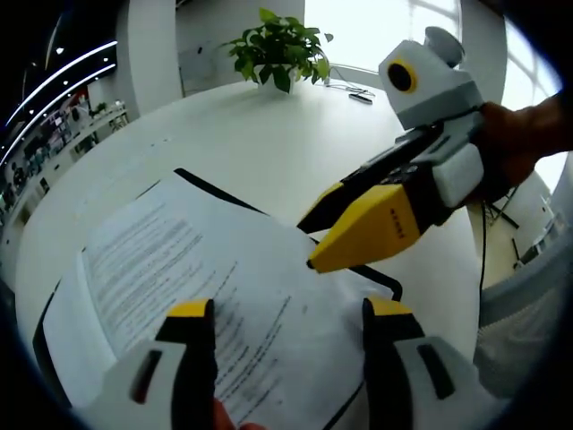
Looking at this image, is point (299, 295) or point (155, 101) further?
point (155, 101)

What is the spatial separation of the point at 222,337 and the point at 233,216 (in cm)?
11.0

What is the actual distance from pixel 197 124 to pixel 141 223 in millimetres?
337

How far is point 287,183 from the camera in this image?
22.4 cm

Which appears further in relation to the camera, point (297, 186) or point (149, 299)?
point (297, 186)

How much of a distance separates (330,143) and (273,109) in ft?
0.810

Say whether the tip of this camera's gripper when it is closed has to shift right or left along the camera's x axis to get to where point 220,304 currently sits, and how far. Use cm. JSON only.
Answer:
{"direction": "left", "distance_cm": 5.1}

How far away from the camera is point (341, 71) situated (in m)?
1.590

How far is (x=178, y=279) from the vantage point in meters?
0.126

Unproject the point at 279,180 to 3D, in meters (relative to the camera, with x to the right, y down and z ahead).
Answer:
(-0.011, -0.042, 0.228)

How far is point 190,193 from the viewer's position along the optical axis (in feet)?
0.663

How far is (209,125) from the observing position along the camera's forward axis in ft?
1.241

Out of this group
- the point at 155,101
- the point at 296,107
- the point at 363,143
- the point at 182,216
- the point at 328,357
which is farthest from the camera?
the point at 155,101

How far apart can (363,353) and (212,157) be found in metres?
0.303

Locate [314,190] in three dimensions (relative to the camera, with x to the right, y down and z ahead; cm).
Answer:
(3.0, -2.9, 21.6)

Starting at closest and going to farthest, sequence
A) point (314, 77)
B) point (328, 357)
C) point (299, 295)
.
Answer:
point (328, 357) → point (299, 295) → point (314, 77)

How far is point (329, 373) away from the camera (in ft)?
0.272

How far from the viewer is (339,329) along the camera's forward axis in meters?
0.103

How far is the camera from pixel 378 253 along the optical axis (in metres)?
0.070

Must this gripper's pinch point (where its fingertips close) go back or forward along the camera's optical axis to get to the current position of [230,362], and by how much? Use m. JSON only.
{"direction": "back", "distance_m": 0.028}

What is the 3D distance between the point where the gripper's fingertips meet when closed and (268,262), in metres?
0.038

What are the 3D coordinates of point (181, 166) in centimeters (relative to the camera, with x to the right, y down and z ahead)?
(-16.8, -7.7, 25.5)

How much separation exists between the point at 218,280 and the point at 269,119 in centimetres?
37.3

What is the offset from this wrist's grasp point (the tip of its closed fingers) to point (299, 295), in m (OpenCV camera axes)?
(0.004, -0.003, 0.006)

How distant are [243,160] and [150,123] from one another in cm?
54.9

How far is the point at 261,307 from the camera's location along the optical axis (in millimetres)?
116

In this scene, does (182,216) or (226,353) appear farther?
(182,216)
